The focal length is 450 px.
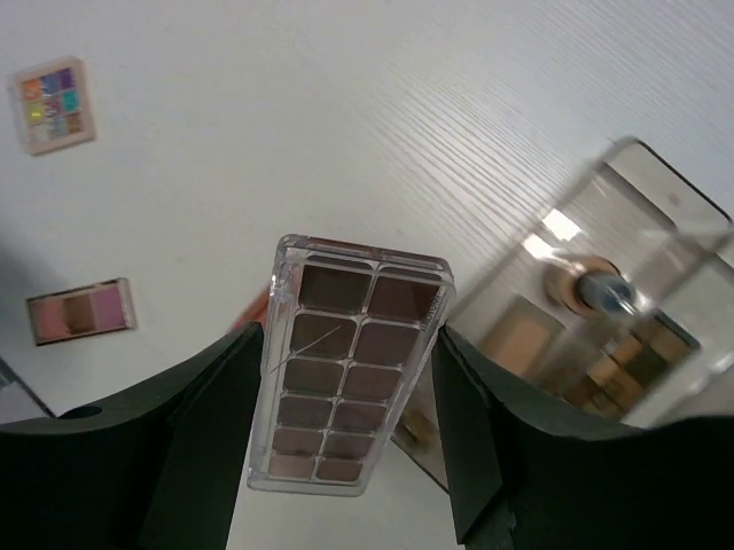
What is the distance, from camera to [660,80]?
0.294m

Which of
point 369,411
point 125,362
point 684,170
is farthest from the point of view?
point 125,362

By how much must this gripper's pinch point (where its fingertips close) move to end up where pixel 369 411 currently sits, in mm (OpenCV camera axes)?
(7, 30, 11)

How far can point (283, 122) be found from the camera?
1.153 ft

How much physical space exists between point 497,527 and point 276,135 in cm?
33.2

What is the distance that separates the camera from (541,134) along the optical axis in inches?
12.27

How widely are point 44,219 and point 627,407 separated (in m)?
0.509

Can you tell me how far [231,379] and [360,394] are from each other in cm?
5.9

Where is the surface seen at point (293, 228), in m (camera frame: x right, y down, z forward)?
(-0.059, -0.042, 0.356)

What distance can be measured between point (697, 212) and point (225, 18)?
0.376 meters

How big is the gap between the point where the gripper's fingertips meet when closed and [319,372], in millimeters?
17

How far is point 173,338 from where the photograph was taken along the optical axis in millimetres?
386

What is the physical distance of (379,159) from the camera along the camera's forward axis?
33.7 cm

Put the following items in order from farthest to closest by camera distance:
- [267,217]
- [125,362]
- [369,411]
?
[125,362]
[267,217]
[369,411]

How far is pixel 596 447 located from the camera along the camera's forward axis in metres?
0.044

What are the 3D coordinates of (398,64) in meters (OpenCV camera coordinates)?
(0.023, -0.160, 0.329)

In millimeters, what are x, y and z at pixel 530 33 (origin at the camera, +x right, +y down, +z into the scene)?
(113, -172, 308)

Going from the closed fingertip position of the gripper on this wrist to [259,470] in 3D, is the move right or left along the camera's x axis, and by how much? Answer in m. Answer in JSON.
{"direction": "left", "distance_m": 0.037}

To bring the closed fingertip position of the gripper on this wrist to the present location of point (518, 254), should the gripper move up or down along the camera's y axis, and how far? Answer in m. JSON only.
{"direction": "up", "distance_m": 0.036}

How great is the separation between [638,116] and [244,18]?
0.300 m

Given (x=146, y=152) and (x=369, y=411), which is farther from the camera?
(x=146, y=152)

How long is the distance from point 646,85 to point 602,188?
72 millimetres

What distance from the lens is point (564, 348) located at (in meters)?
0.305

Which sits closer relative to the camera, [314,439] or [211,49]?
[314,439]

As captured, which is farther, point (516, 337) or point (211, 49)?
point (211, 49)

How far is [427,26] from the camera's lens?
32.3 centimetres

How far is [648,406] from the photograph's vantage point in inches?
12.17
